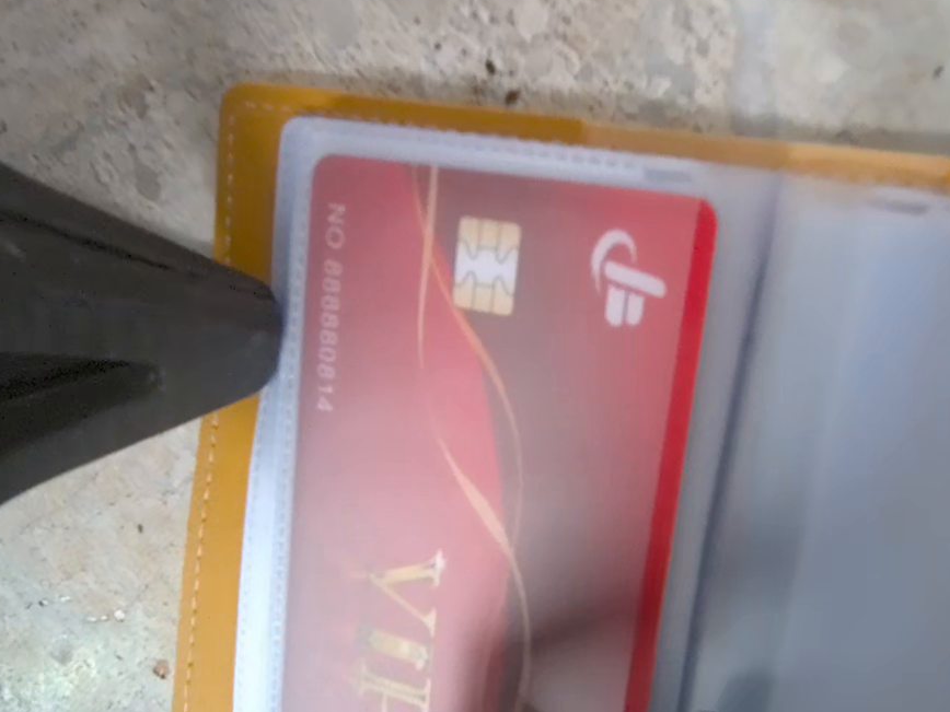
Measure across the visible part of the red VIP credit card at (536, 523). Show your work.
Real size ≈ 5.4 cm
Edge pixels: (293, 489), (670, 542)
Apparent size = sqrt((670 - 293)^2 + (542 - 489)^2) = 381 px
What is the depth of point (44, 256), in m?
0.082
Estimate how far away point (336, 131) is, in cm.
10.7
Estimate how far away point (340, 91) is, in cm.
11.1
